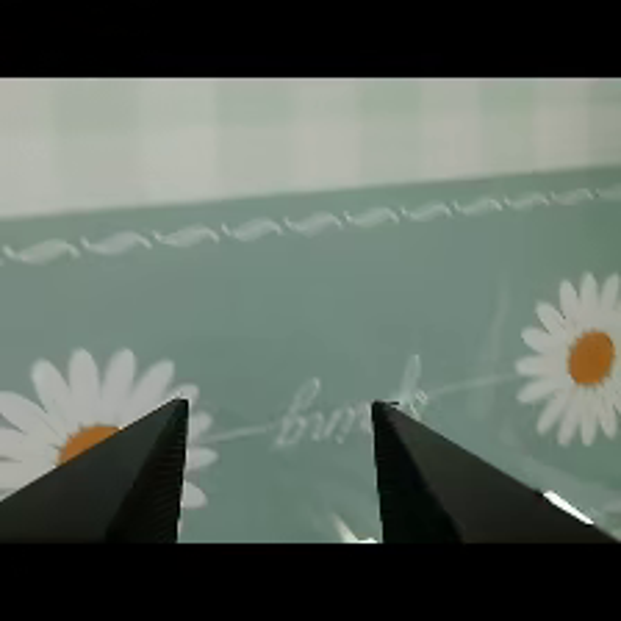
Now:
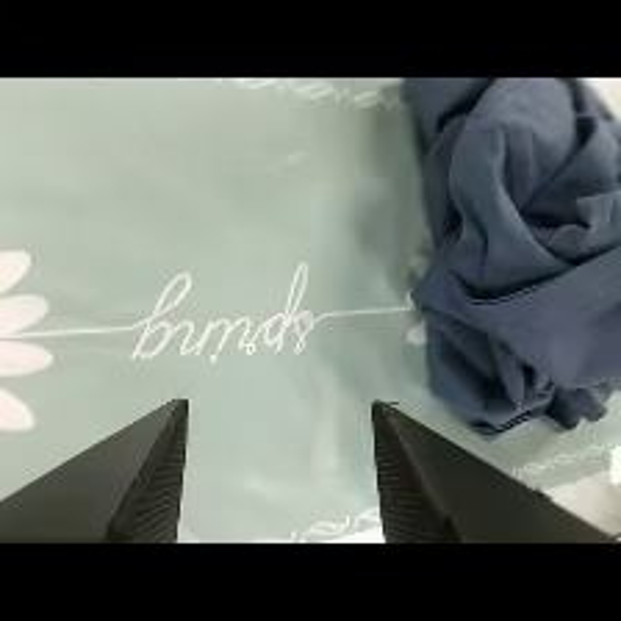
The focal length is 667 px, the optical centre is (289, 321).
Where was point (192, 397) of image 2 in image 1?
[324, 472]
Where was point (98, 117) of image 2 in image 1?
[238, 268]
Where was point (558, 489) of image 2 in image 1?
out of view
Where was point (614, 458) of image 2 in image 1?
out of view
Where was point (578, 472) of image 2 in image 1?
out of view
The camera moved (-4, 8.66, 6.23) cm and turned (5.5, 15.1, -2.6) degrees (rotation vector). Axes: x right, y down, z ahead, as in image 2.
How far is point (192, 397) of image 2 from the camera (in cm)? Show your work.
Same point in image 1: (324, 472)
Lens distortion: small
Without the rotation = (324, 472) rotated by (-5.5, -15.1, 2.6) degrees = (136, 543)
Shift in y = 543 - 397 = 146 px
Pixels from centre = 543 - 321 = 222 px
Depth = (focal length × move down - pixels from centre × move ahead) / shift = (667 × 8.66 - 222 × 6.23) / 146 = (5776.22 - 1383.06) / 146 = 4393.16 / 146 = 30.1 cm
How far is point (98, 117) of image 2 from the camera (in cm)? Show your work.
Same point in image 1: (238, 268)
Lens distortion: small
Without the rotation = (238, 268) rotated by (-5.5, -15.1, 2.6) degrees = (55, 325)
Shift in y = 325 - 117 = 208 px
Pixels from centre = 325 - 321 = 4 px
Depth = (focal length × move down - pixels from centre × move ahead) / shift = (667 × 8.66 - 4 × 6.23) / 208 = (5776.22 - 24.92) / 208 = 5751.3 / 208 = 27.7 cm
